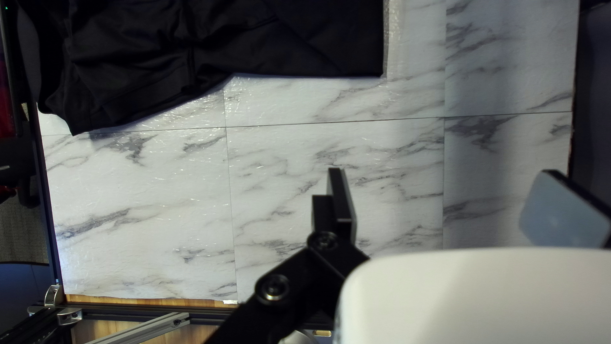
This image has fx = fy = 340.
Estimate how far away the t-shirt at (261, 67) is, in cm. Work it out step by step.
Actual size ≈ 48.8 cm
Edges: (40, 67), (382, 67)
Apparent size = 382 − 40 = 342 px
Depth = focal length × actual size / apparent size = 340 × 48.8 / 342 = 48.5 cm
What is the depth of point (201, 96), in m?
0.491
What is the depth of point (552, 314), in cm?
6.2
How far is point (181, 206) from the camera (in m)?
0.518
